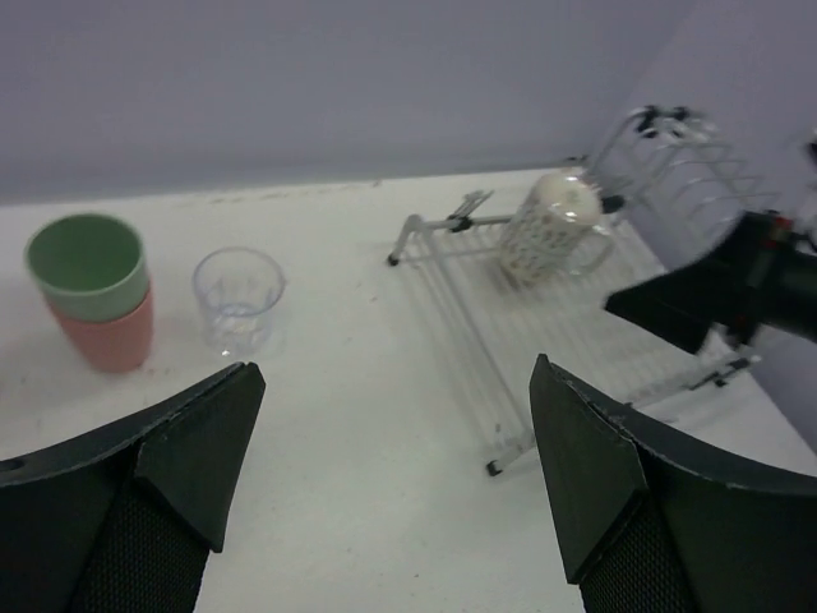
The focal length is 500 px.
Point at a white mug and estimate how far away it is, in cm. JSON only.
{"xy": [559, 211], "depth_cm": 56.7}
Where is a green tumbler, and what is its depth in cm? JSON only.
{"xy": [86, 264], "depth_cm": 39.8}
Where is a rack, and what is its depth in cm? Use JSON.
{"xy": [691, 179], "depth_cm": 84.1}
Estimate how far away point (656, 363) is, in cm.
70.5
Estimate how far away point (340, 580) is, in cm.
43.4
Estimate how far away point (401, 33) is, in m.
0.612
